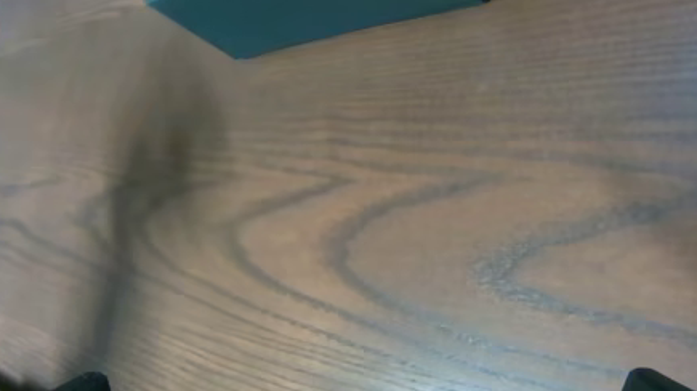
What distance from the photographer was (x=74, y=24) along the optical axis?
0.621m

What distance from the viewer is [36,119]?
24.21 inches

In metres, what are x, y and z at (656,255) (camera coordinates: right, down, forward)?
(0.123, 0.024, 0.203)

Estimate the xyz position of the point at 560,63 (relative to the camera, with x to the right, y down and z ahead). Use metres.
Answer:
(0.102, -0.063, 0.250)

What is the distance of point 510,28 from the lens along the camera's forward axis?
0.891ft

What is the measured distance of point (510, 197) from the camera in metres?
0.245

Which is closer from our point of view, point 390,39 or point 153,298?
point 390,39

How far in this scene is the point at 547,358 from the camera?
21.6cm

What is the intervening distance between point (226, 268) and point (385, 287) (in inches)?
5.06

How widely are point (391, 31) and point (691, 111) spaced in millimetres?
170

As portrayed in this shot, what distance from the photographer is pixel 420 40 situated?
304mm

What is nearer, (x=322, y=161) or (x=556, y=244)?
(x=556, y=244)

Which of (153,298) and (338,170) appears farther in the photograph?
(153,298)

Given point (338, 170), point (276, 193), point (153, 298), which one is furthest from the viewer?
point (153, 298)

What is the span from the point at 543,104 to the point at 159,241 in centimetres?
29.7

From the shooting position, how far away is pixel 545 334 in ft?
0.718

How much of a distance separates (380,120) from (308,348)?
0.137 m

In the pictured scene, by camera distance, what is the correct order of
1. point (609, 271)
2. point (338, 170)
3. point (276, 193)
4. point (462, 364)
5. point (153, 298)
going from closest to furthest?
point (609, 271) → point (462, 364) → point (338, 170) → point (276, 193) → point (153, 298)

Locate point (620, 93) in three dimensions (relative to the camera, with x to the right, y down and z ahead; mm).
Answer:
(121, -45, 229)

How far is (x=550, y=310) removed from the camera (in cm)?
22.0

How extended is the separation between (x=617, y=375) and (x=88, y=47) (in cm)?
59.3

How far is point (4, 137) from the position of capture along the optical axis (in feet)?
2.184

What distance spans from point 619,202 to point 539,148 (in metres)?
0.045
